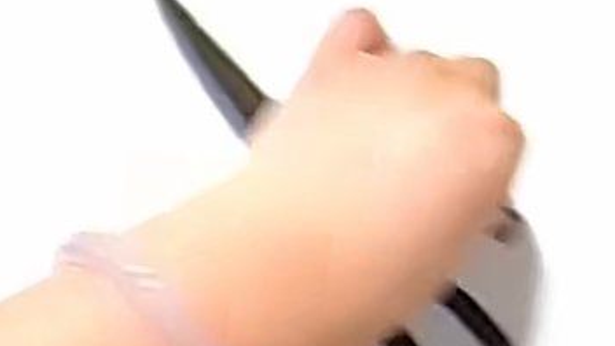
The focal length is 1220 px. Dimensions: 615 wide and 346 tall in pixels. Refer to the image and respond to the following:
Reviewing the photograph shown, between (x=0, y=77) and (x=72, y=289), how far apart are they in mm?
201

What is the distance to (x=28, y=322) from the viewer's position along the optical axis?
0.318 metres

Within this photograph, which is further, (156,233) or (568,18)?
(568,18)

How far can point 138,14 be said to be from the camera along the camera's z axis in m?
0.524

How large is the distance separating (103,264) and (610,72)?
0.883 ft

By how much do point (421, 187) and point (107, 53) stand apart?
0.189 metres

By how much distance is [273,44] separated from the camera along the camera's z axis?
0.521 meters

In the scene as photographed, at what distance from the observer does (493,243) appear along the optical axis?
1.554 ft

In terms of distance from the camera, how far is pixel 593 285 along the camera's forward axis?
1.566ft

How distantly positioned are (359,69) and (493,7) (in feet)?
0.477

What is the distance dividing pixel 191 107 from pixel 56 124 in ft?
0.189

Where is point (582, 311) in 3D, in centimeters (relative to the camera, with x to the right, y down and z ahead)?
(10.0, 5.1, 47.1)

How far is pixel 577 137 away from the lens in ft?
1.659

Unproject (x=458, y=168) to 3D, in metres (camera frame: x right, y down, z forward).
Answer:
(0.046, -0.001, 0.388)

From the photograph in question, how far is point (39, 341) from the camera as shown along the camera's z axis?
31.6 cm

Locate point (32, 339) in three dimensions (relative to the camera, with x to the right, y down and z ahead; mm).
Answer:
(-72, 44, 316)

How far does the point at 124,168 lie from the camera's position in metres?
0.506

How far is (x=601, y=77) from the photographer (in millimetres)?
521
